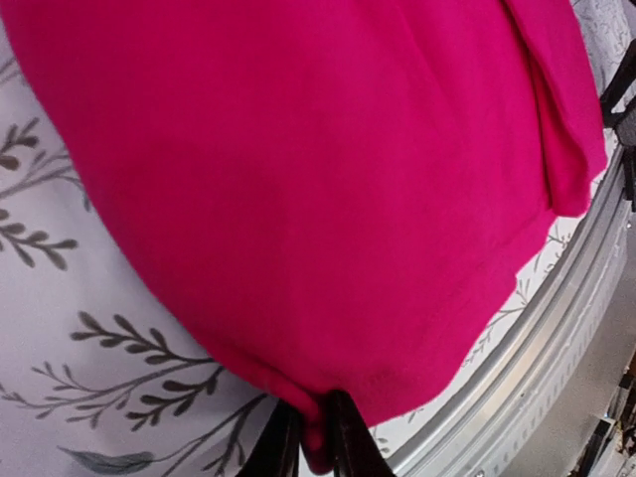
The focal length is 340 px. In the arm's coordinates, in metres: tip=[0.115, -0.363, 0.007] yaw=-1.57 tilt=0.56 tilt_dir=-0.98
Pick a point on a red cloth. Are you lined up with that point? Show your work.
Red cloth: pixel (330, 178)
Going straight down, the gripper lands at: (316, 405)
Offset right in the picture ≈ 0.004 m
Offset up in the picture ≈ 0.067 m
Picture right, in the arm's axes = (cos(yaw), sin(yaw)) = (cos(-1.57), sin(-1.57)) = (0.001, -1.000)
Picture up, in the arm's axes = (-sin(yaw), cos(yaw)) = (1.000, 0.001)
Move = offset right × picture right + offset up × picture up = 0.004 × (0.001, -1.000) + 0.067 × (1.000, 0.001) = (0.067, -0.004) m
Target = tip + move = (0.115, -0.363) + (0.067, -0.004) = (0.182, -0.367) m
Distance to move = √(0.067² + (-0.004)²) = 0.067 m
Lined up (within 0.02 m)? 0.067 ≥ 0.02, so no
